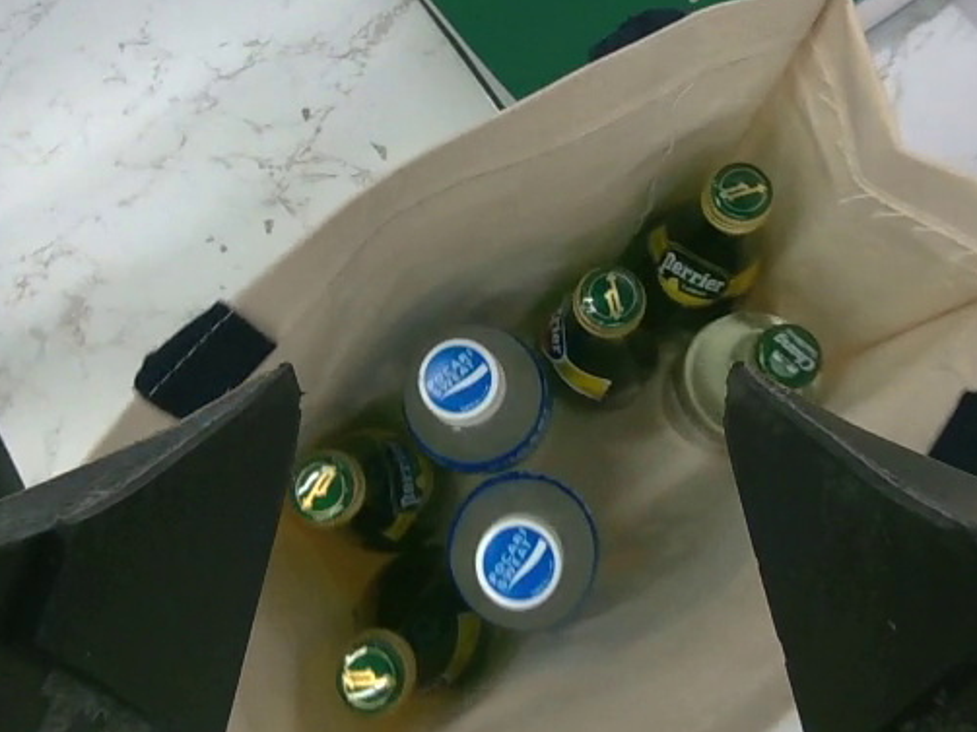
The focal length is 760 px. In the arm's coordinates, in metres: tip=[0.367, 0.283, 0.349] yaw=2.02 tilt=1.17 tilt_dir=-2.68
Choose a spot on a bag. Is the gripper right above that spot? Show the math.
Bag: pixel (935, 286)
Going straight down, the gripper lands at: (520, 462)
Gap right in the picture ≈ 0.156 m
Gap up in the picture ≈ 0.059 m
Picture right, in the arm's axes = (cos(yaw), sin(yaw)) = (cos(2.02), sin(2.02)) = (-0.434, 0.901)
Picture up, in the arm's axes = (-sin(yaw), cos(yaw)) = (-0.901, -0.434)
Move = gap right × picture right + gap up × picture up = 0.156 × (-0.434, 0.901) + 0.059 × (-0.901, -0.434) = (-0.121, 0.115) m
New position = tip + move = (0.367, 0.283) + (-0.121, 0.115) = (0.246, 0.398) m
Length of the move = √((-0.121)² + 0.115²) = 0.167 m
Lined up (within 0.02 m)? 0.167 ≥ 0.02, so no
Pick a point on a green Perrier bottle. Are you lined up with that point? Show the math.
Green Perrier bottle: pixel (698, 261)
Going straight down, the gripper lands at: (520, 462)
Gap right in the picture ≈ 0.084 m
Gap up in the picture ≈ 0.093 m
Picture right, in the arm's axes = (cos(yaw), sin(yaw)) = (cos(2.02), sin(2.02)) = (-0.434, 0.901)
Picture up, in the arm's axes = (-sin(yaw), cos(yaw)) = (-0.901, -0.434)
Move = gap right × picture right + gap up × picture up = 0.084 × (-0.434, 0.901) + 0.093 × (-0.901, -0.434) = (-0.120, 0.035) m
New position = tip + move = (0.367, 0.283) + (-0.120, 0.035) = (0.247, 0.318) m
Length of the move = √((-0.120)² + 0.035²) = 0.125 m
Lined up (within 0.02 m)? 0.125 ≥ 0.02, so no
